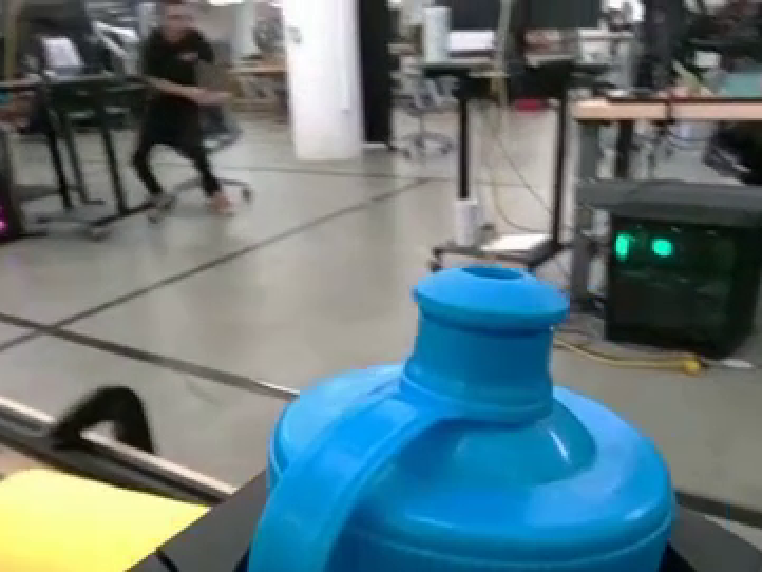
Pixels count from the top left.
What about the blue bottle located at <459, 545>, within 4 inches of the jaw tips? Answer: Yes.
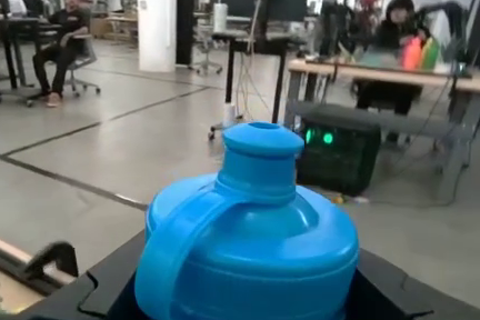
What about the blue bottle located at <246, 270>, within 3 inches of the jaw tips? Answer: Yes.
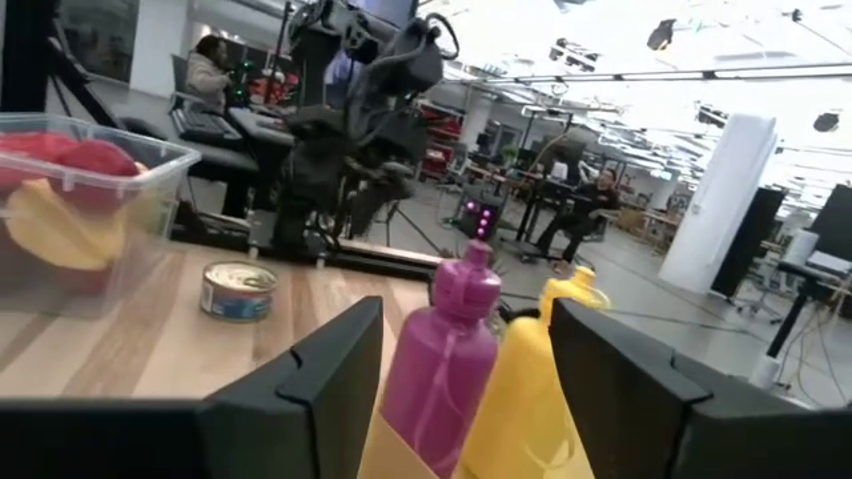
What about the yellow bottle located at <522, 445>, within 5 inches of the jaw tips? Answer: No.
